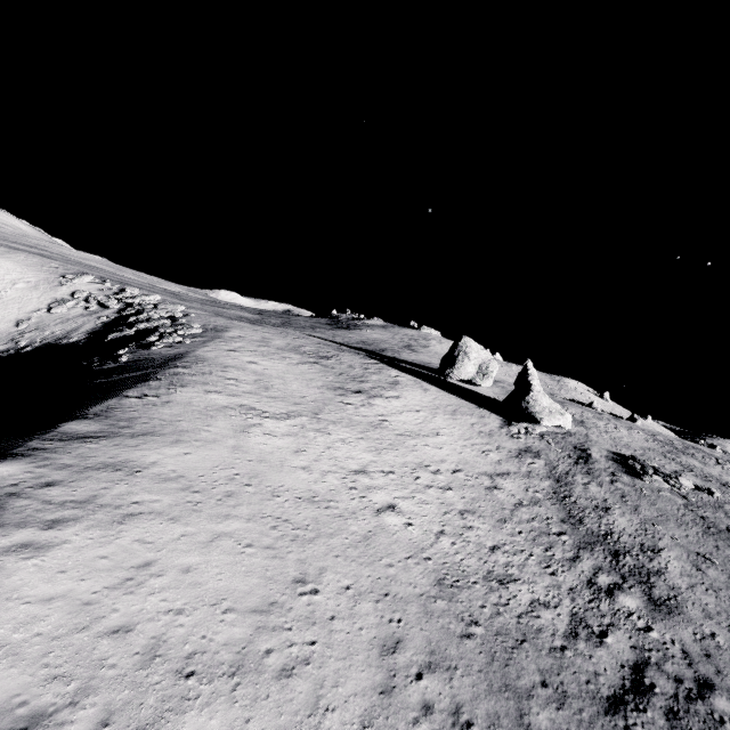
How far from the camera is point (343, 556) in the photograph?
48.6 feet

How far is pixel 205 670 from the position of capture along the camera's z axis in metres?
8.80

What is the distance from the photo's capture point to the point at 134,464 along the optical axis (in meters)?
14.7

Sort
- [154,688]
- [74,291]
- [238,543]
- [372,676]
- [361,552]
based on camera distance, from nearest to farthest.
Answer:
[154,688] < [372,676] < [238,543] < [361,552] < [74,291]

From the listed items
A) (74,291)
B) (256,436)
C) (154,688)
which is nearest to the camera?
(154,688)

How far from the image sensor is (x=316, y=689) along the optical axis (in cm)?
943

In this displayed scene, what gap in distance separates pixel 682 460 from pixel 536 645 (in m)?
36.9

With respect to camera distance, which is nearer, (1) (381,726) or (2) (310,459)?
(1) (381,726)

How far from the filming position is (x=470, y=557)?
17781 mm

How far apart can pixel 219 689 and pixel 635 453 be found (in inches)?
1619

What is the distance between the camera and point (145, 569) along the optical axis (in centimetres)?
1065

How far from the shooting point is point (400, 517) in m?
18.9

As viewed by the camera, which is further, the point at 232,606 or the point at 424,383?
the point at 424,383

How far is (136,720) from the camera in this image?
7.39 meters

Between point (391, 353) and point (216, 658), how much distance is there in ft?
199

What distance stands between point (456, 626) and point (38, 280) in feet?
212

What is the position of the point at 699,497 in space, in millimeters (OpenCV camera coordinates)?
(26770, 10626, 29188)

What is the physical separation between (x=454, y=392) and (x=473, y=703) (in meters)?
34.3

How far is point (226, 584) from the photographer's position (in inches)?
446

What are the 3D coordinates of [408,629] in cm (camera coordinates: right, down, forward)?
(151, 906, 1252)

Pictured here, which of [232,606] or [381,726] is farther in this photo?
[232,606]

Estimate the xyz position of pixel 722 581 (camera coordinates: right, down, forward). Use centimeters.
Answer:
(2002, 1210, 2044)

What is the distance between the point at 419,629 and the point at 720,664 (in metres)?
13.4
